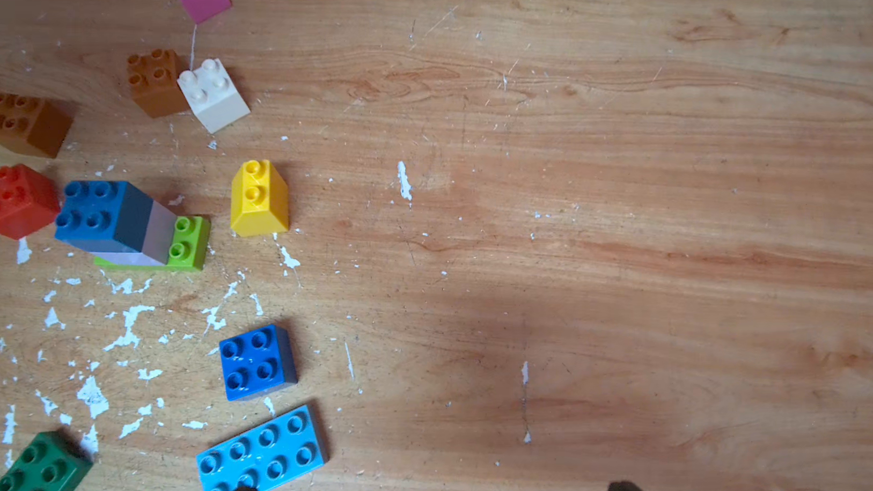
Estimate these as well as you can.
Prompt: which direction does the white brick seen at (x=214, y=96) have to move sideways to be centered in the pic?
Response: Right

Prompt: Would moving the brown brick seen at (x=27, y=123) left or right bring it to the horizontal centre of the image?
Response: Right

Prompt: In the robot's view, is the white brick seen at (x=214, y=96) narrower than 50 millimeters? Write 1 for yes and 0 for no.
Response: 1

